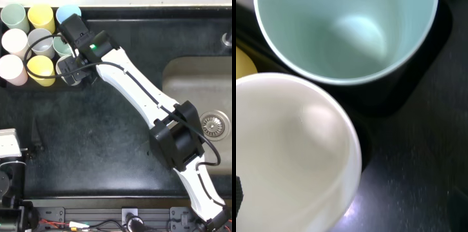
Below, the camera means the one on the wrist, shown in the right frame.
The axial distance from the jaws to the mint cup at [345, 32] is 4.3 inches.
